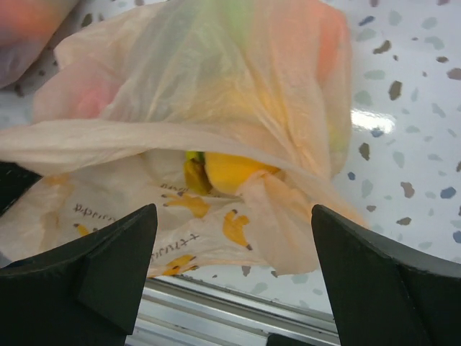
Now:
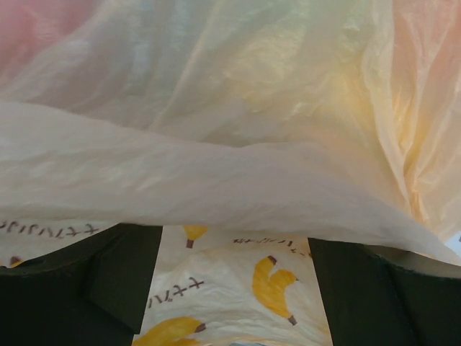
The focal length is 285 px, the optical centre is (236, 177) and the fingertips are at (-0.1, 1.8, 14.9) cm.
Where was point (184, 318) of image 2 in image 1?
[186, 255]
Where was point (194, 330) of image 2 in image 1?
[189, 260]
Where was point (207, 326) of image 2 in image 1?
[197, 256]
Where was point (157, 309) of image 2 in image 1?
[171, 253]
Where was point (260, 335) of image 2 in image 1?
[228, 258]
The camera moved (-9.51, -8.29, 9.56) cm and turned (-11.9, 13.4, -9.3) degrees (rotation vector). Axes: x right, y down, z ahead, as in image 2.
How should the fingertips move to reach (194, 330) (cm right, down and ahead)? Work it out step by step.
Same point in image 1: (189, 260)
Lens distortion: small
Corrected for the turn = (189, 260) rotated by (11.9, -13.4, 9.3) degrees = (111, 188)
Disparity in y = 188 - 330 = -142 px
Pixels from centre = 188 - 177 = 11 px
Depth = (focal length * move down - pixels from centre * move ahead) / disparity = (285 * (-8.29) - 11 * 9.56) / (-142) = (-2362.65 - 105.16) / (-142) = -2467.81 / (-142) = 17.4 cm
Right of the camera = (x - centre x) * depth / focal length = (194 - 236) * 17.4 / 285 = -2.6 cm
Down from the camera = (y - centre y) * depth / focal length = (330 - 177) * 17.4 / 285 = 9.3 cm
From the fingertips = (right, down, depth) - fingertips = (-2.6, 9.3, 17.4) - (-0.1, 1.8, 14.9) = (-2.5, 7.5, 2.5) cm
Between the fingers? no
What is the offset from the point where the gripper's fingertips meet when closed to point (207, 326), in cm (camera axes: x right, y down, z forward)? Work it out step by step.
Same point in image 1: (197, 256)
Lens distortion: small
Corrected for the turn = (197, 256) rotated by (11.9, -13.4, 9.3) degrees = (120, 185)
Disparity in y = 185 - 326 = -141 px
Pixels from centre = 185 - 177 = 8 px
Depth = (focal length * move down - pixels from centre * move ahead) / disparity = (285 * (-8.29) - 8 * 9.56) / (-141) = (-2362.65 - 76.48) / (-141) = -2439.13 / (-141) = 17.3 cm
Right of the camera ≈ -1.8 cm
Down from the camera ≈ 9.2 cm
From the fingertips = (right, down, depth) - fingertips = (-1.8, 9.2, 17.3) - (-0.1, 1.8, 14.9) = (-1.7, 7.4, 2.4) cm
Between the fingers? no
